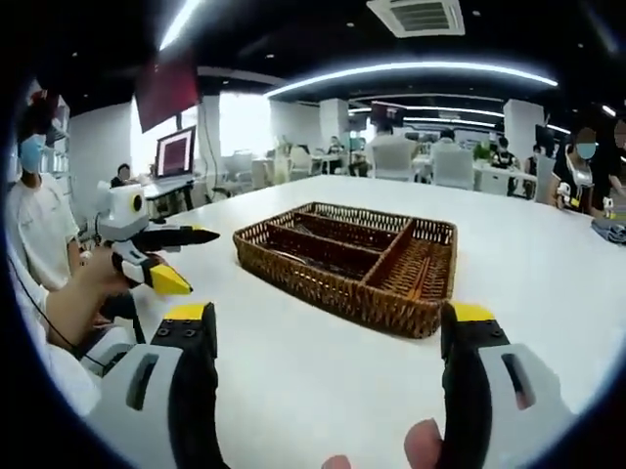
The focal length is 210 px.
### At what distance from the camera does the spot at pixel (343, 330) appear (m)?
Somewhere near 0.21 m.

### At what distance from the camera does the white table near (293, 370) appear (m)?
Somewhere near 0.16 m.

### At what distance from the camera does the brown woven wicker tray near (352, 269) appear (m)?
Somewhere near 0.30 m.

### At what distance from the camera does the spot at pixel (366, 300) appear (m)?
Somewhere near 0.20 m.

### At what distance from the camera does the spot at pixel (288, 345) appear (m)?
Somewhere near 0.19 m.

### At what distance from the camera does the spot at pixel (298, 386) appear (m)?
Somewhere near 0.14 m.

